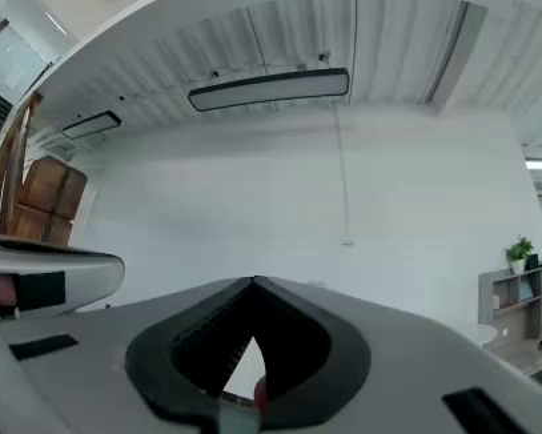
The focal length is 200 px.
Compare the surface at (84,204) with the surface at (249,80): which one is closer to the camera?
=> the surface at (249,80)
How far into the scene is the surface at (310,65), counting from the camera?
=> ~1.33 m
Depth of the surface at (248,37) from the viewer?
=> ~1.13 m
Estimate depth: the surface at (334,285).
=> ~1.38 m
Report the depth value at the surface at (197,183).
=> ~1.86 m
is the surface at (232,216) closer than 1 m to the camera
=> no
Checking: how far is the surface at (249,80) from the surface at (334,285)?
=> ~1.54 m
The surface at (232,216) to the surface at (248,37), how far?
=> ~1.44 m
